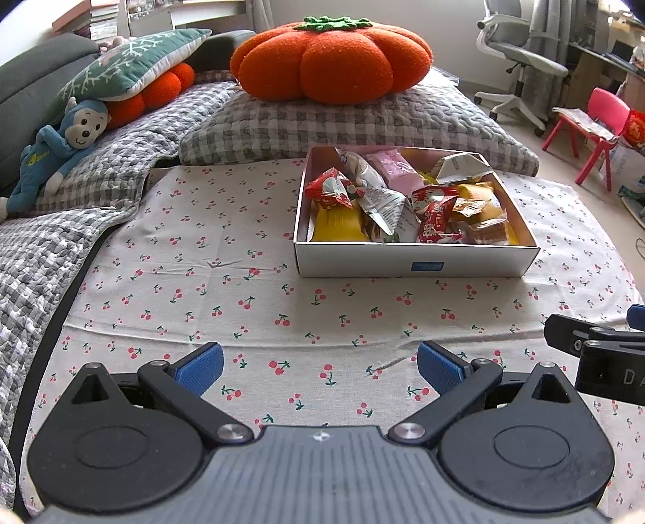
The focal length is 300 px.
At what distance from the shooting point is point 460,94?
524mm

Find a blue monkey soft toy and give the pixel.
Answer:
(53,149)

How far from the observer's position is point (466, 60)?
160.3cm

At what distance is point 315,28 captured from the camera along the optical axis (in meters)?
0.385

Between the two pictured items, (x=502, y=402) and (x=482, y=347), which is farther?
(x=482, y=347)

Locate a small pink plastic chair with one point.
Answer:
(597, 121)

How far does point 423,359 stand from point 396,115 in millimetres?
424

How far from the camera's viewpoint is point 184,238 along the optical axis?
353 mm

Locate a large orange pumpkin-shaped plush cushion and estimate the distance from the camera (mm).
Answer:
(331, 61), 351 mm

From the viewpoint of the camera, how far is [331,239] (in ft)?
0.932

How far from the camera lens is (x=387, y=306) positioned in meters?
0.273

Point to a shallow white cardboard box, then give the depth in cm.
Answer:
[415, 266], 27.6 cm

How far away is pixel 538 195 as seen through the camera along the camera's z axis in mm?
378

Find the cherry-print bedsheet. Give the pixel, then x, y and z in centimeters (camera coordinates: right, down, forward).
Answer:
(202, 290), at (-12.3, 1.8, 29.8)

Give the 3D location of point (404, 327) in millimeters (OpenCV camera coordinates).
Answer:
(75, 48, 255)

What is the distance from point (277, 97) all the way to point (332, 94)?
0.317 ft

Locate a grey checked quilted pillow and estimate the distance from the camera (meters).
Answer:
(343, 125), 0.427 meters

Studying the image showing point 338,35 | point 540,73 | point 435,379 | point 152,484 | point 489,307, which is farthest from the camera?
point 540,73

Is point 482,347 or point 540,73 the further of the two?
point 540,73

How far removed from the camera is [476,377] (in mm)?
80

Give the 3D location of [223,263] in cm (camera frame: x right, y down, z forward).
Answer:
(-10.6, -1.2, 32.2)

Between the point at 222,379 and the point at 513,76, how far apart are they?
215.5 centimetres

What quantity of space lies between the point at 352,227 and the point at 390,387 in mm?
153
